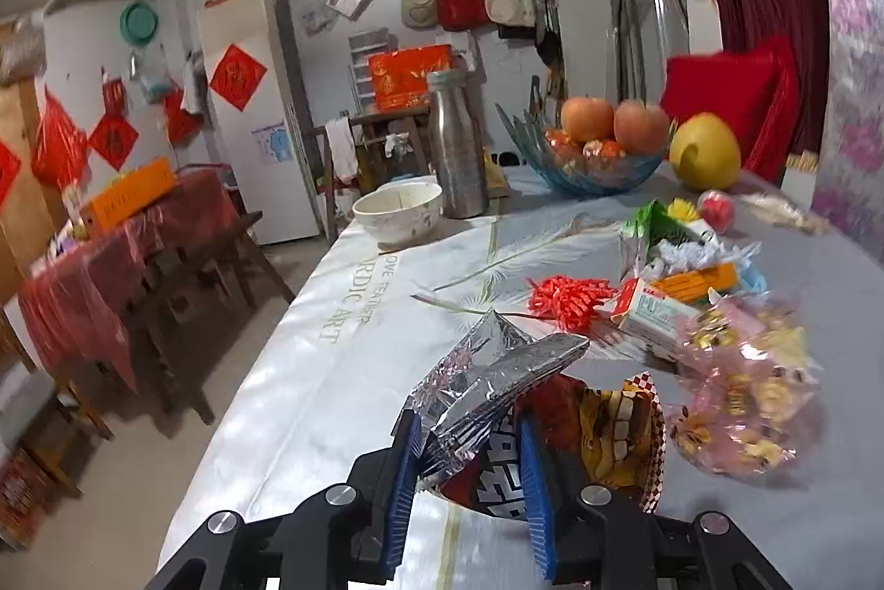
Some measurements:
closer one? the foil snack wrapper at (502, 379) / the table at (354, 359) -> the foil snack wrapper
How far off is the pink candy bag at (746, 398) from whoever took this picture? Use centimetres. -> approximately 19.3cm
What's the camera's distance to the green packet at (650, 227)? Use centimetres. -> approximately 31.4cm
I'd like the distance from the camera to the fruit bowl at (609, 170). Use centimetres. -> approximately 50.8cm
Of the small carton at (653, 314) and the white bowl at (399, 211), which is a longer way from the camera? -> the white bowl
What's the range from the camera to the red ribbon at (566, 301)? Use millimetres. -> approximately 305mm
